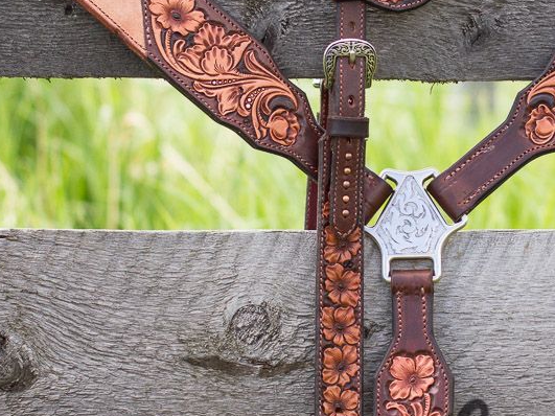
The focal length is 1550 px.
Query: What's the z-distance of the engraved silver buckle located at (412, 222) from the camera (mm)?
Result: 986 millimeters
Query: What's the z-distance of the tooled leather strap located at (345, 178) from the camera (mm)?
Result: 964 millimeters
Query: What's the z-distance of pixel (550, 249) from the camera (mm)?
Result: 998 millimeters
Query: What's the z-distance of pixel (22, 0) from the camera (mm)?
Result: 991 millimeters
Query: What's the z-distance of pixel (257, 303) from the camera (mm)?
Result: 983 millimeters
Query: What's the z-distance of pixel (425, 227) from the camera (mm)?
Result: 984 millimeters
